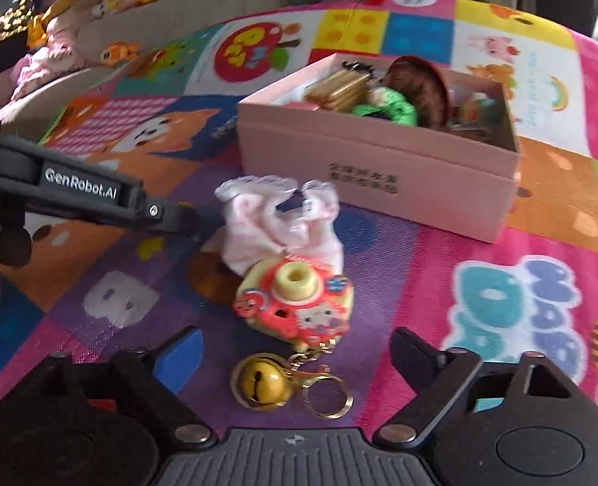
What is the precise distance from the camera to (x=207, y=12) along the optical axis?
1152mm

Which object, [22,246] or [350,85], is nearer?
[22,246]

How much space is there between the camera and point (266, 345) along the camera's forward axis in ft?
0.552

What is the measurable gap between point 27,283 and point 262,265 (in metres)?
0.196

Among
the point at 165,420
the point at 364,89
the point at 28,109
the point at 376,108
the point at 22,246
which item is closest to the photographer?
the point at 165,420

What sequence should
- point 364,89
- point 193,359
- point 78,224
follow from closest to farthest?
point 193,359 → point 78,224 → point 364,89

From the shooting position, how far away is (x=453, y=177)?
0.198 meters

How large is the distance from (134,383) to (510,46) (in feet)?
1.801

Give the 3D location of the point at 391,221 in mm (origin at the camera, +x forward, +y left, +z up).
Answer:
(237, -64, 15)

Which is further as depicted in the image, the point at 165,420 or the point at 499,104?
the point at 499,104

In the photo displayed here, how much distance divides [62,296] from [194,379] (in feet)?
0.398

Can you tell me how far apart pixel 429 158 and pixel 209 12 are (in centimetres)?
136.9

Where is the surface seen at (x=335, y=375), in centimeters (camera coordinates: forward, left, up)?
(15.5, -1.7, -6.2)

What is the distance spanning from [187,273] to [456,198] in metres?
0.177

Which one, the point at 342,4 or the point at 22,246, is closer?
the point at 22,246

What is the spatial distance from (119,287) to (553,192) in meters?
0.361

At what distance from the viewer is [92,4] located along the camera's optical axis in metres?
1.403

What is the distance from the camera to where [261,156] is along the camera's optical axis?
0.849ft

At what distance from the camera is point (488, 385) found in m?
0.076

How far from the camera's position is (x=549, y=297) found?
0.174 m

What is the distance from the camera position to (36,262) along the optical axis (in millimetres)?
224

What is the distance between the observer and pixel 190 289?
20.0 cm

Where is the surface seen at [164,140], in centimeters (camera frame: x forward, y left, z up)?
(36.8, 15.4, 11.8)
